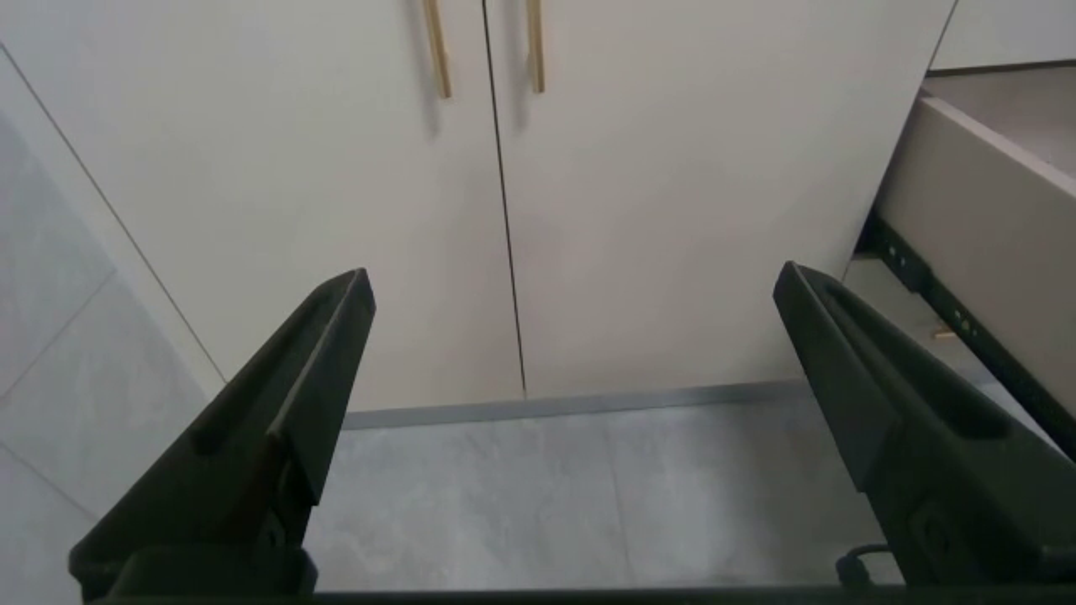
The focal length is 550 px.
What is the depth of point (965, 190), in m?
0.500
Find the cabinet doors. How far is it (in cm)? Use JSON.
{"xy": [675, 168], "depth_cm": 56.1}
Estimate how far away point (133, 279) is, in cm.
59.4
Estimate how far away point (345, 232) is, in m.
0.579
